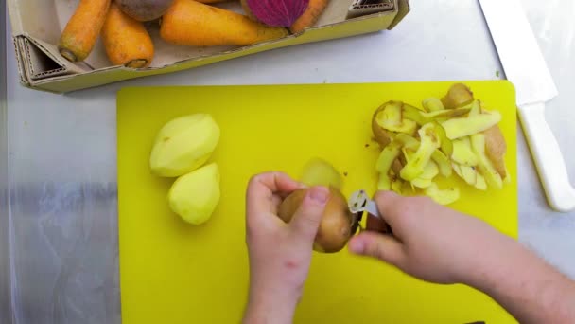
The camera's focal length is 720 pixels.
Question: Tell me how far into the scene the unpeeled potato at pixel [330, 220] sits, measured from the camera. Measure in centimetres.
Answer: 68.5

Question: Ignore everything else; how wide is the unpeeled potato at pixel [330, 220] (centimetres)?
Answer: 5.9

